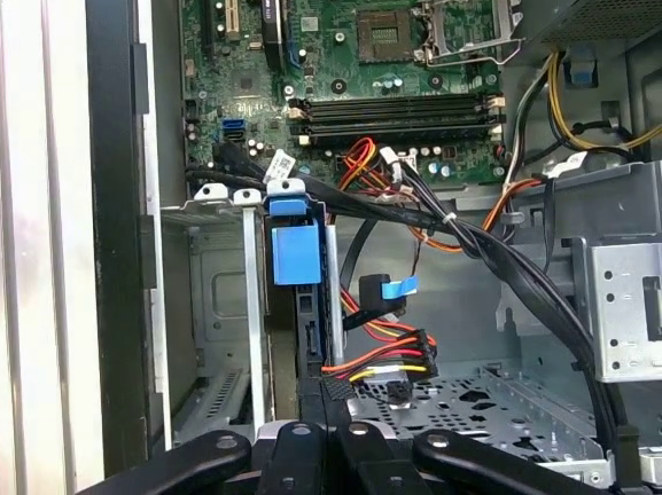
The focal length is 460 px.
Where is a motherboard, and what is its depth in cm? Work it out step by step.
Position in the image: (306, 37)
Endpoints: (184, 65), (496, 65)
Span in the image = 496 - 184 = 312 px
Real span: about 24.0 cm
Depth = focal length * real span / span in the image = 460 * 24.0 / 312 = 35.4 cm
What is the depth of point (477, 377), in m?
0.343
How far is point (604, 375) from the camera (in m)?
0.199
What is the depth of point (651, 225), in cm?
20.9
